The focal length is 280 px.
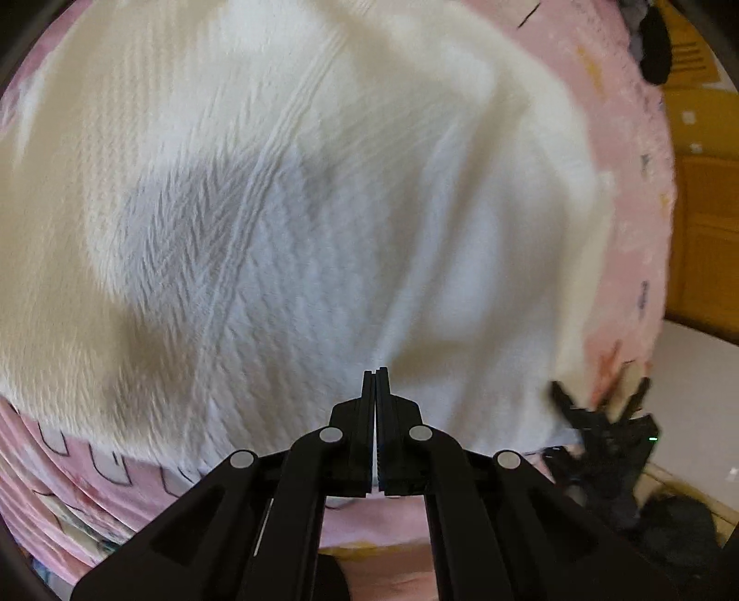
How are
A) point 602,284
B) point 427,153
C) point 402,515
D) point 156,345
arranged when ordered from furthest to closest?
point 602,284 > point 402,515 > point 427,153 > point 156,345

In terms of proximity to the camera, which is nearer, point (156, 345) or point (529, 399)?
point (156, 345)

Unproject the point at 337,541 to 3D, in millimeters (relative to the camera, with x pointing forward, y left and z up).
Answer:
(200, 32, -226)

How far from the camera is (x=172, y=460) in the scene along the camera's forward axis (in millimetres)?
133

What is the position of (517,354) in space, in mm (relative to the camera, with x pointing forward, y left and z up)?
(240, -139, -47)

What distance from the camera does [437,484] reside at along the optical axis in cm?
5.6

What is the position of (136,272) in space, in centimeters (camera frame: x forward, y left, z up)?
(11.2, 12.6, 1.8)

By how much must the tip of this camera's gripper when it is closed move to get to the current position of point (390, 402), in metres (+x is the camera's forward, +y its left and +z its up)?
(-0.037, -0.007, 0.001)

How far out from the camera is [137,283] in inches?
4.47

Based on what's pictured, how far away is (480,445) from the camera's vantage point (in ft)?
0.80

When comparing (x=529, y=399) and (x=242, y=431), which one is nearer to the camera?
(x=242, y=431)

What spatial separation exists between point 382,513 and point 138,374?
23.3 cm

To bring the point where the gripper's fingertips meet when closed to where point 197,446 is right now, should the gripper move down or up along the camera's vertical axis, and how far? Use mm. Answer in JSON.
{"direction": "down", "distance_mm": 56}

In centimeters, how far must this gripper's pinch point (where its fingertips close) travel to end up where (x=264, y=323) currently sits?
6.6

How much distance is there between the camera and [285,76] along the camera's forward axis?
0.12m

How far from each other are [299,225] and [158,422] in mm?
149

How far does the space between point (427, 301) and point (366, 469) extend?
5.30 inches

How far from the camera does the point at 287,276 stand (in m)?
0.15

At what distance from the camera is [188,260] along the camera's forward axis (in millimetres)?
125

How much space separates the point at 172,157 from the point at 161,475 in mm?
204

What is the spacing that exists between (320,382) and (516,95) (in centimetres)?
28.9

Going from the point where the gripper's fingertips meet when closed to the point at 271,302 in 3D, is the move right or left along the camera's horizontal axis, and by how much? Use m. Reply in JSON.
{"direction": "left", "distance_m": 0.054}

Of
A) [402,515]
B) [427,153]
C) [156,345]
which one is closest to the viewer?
[156,345]

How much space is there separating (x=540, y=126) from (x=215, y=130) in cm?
27.9

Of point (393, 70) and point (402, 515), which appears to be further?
point (402, 515)

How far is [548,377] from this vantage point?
0.27 m

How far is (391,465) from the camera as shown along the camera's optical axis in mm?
67
